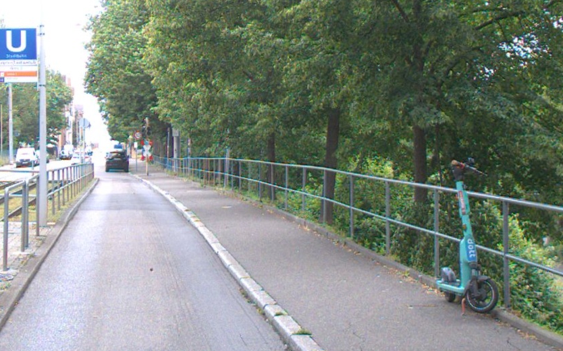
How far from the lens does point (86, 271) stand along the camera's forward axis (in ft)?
42.7

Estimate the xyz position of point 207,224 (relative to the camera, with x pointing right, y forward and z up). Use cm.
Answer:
(-133, 1962, -83)

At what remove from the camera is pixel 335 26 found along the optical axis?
549 inches

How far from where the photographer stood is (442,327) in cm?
903

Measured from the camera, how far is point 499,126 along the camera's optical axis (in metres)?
13.7

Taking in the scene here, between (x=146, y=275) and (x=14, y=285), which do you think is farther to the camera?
(x=146, y=275)

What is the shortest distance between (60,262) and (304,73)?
4.09m

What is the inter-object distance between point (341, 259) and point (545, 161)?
344 cm

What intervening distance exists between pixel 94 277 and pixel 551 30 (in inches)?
249

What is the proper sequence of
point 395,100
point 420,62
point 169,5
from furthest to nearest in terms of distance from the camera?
1. point 169,5
2. point 420,62
3. point 395,100

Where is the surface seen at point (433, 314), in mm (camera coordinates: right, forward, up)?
(1284, 9595, -1136)

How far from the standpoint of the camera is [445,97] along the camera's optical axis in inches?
586

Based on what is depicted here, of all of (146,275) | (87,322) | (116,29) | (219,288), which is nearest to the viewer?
(87,322)

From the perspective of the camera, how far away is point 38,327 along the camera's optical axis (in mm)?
9134

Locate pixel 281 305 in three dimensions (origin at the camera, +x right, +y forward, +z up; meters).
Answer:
(-0.01, 10.34, -1.17)

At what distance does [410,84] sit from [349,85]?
916 millimetres

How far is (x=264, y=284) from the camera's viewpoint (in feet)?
38.6

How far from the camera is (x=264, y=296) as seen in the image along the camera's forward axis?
1087 centimetres

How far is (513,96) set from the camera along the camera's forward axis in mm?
14123

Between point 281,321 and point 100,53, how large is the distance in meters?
66.3

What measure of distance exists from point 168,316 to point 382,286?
251 cm

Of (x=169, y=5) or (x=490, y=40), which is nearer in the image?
(x=490, y=40)

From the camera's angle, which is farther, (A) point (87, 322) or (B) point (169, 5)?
(B) point (169, 5)
